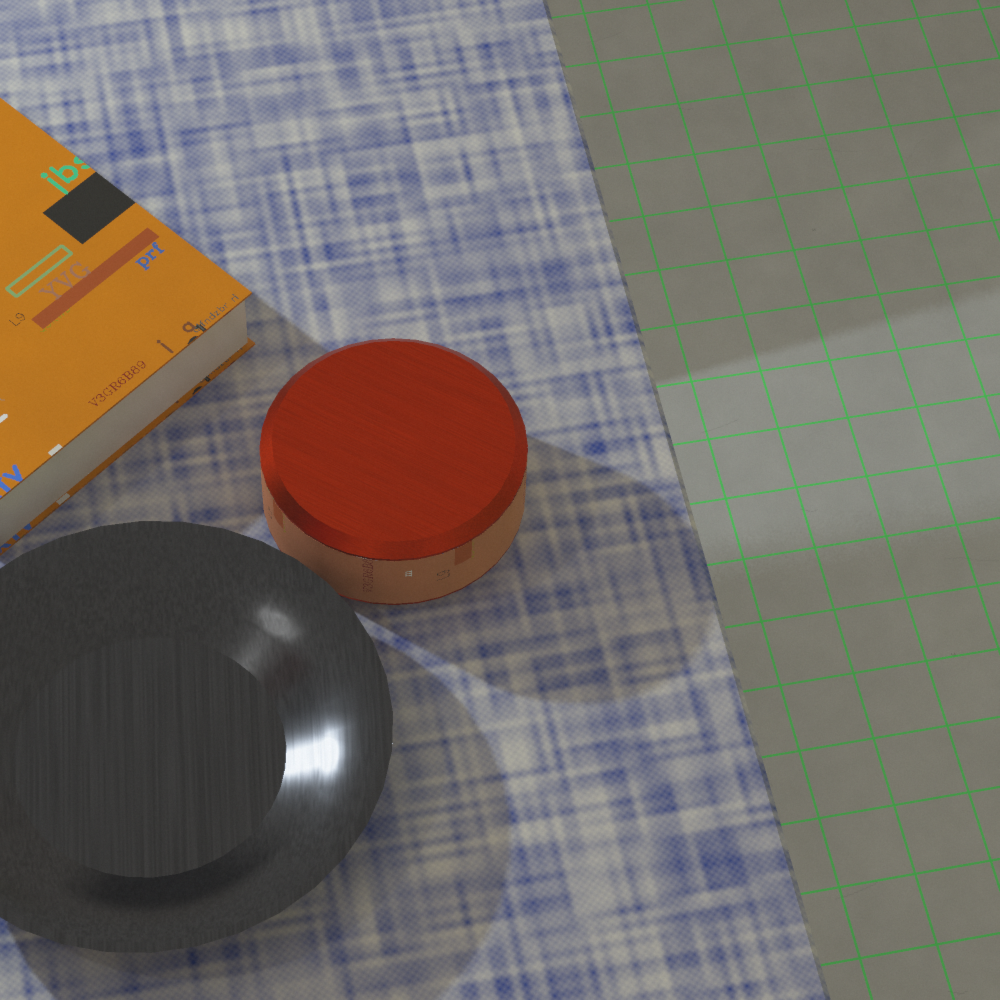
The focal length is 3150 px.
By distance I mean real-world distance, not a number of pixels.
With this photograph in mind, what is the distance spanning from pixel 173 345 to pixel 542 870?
0.21 m

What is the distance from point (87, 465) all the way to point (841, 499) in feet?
3.70

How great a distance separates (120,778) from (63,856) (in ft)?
0.10

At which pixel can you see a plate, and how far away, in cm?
(178, 735), 96.9 cm

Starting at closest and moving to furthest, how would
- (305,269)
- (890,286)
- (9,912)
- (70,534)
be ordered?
1. (9,912)
2. (70,534)
3. (305,269)
4. (890,286)

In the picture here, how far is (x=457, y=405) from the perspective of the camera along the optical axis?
1002 mm

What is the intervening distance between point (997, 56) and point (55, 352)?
1415 mm

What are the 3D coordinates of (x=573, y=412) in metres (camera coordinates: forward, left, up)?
(1.045, -0.024, 0.029)

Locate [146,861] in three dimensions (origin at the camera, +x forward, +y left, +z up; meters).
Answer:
(0.945, 0.106, -0.108)

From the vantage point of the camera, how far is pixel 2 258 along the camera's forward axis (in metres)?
1.04

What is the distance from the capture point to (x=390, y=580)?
0.98 meters

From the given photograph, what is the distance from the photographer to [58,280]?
1.03m

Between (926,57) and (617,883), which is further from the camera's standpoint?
(926,57)

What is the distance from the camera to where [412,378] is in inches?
39.66

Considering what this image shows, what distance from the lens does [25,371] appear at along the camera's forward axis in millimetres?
1012

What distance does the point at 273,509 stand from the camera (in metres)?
0.99

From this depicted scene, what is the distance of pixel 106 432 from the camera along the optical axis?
1018mm
